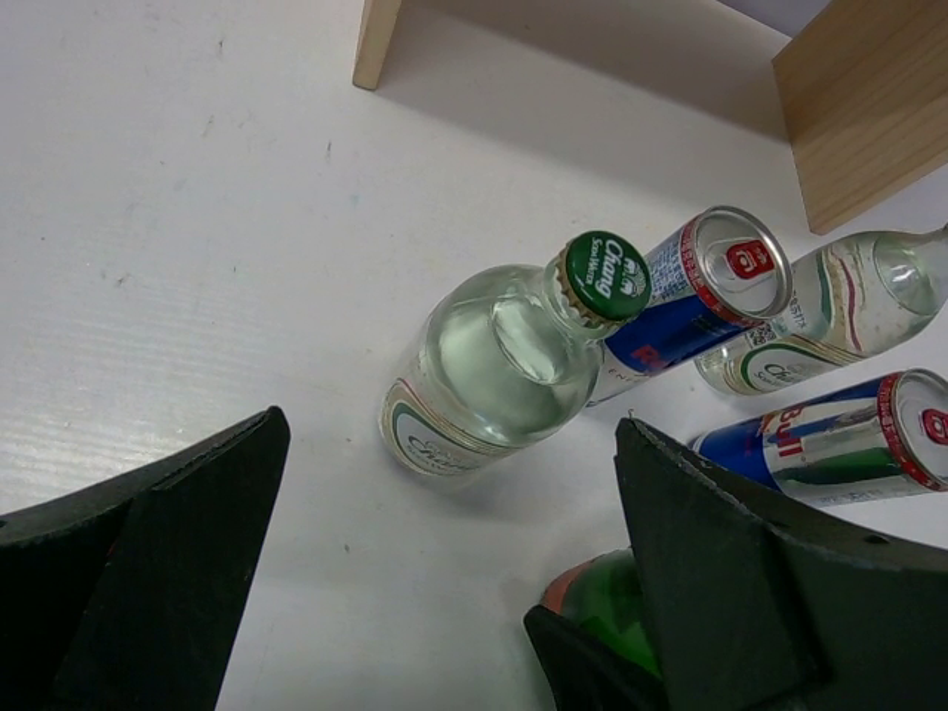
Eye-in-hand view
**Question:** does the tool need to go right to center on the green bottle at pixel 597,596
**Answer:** Yes

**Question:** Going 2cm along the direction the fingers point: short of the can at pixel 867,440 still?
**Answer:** Yes

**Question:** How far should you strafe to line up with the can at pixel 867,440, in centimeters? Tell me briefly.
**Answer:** 17.4cm to the right, more or less.

